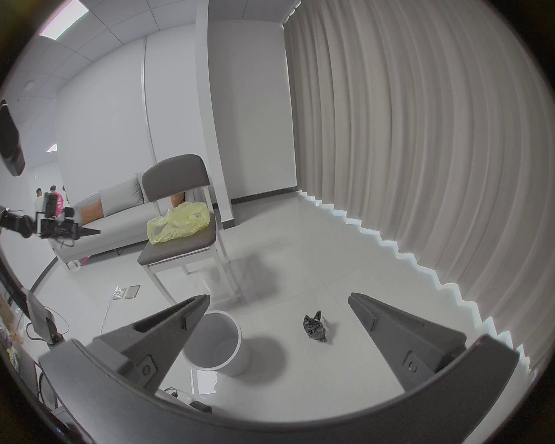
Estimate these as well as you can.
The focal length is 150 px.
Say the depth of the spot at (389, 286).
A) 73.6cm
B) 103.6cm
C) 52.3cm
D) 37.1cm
A) 73.6cm
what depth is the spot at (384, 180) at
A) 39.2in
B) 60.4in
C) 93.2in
A) 39.2in
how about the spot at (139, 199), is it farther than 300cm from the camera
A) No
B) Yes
A) No
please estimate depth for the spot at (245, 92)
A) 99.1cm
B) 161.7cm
B) 161.7cm
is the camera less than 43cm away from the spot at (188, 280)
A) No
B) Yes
A) No
